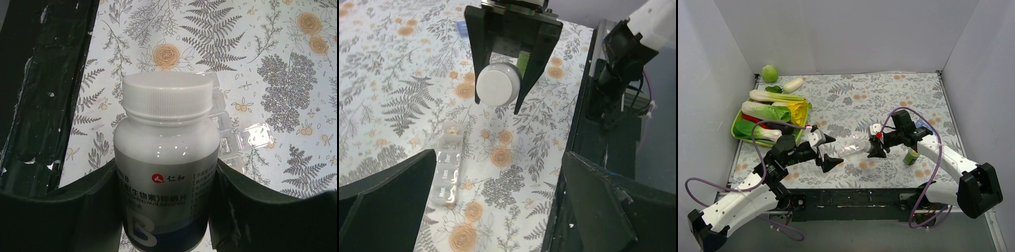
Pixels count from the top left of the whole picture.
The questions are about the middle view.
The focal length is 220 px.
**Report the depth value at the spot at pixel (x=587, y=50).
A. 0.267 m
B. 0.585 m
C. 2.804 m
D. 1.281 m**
B

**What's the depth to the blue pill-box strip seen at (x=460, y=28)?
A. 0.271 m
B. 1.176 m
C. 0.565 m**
C

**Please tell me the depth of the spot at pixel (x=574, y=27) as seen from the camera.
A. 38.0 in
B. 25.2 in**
B

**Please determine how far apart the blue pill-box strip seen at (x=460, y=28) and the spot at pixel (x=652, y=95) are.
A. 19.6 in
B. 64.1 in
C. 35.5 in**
A

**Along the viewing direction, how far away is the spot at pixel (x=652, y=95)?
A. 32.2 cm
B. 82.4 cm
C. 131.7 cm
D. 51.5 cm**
D

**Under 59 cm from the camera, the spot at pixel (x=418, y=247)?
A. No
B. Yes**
B

